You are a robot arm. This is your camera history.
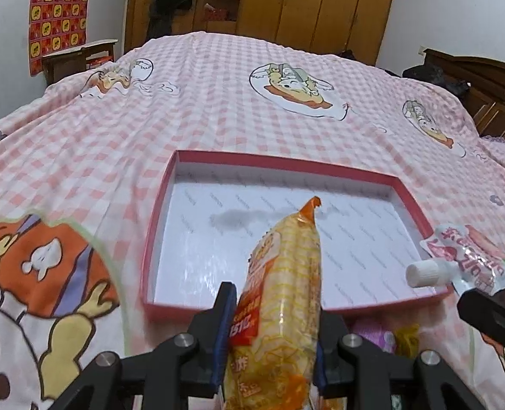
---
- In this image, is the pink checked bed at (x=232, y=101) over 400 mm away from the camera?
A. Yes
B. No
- A
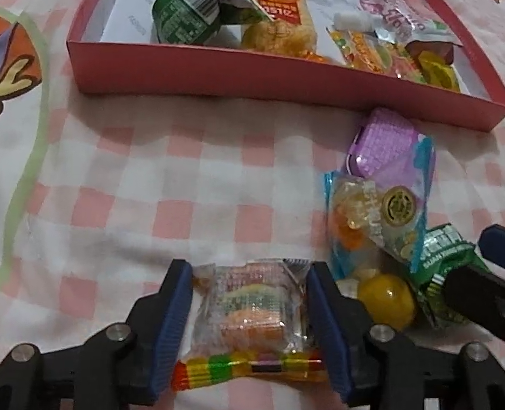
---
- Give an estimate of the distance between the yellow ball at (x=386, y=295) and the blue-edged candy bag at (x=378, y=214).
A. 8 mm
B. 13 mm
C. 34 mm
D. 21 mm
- C
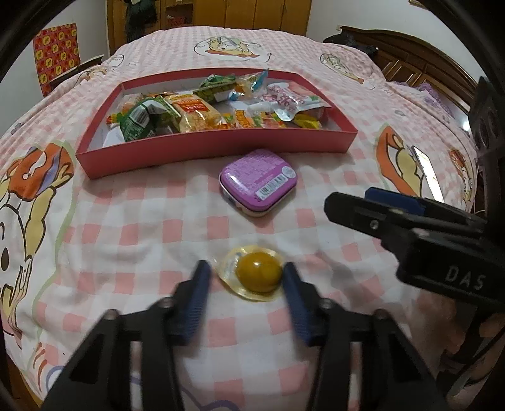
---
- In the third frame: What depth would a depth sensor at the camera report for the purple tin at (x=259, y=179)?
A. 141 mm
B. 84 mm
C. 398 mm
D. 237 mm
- A
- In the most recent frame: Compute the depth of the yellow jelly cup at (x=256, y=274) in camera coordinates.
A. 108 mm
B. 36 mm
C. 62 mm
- A
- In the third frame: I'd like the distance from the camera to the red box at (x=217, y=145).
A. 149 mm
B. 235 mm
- A
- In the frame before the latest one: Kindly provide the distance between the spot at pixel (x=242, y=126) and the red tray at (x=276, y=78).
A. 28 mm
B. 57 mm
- A
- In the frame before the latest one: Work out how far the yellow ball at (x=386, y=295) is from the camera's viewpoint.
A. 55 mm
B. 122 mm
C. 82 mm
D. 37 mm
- B
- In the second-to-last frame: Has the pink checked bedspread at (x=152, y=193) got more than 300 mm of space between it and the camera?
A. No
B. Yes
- A
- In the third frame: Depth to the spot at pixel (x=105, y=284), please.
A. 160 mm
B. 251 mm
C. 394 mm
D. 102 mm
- D
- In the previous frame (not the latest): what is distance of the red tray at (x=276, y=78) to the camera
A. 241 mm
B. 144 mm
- B
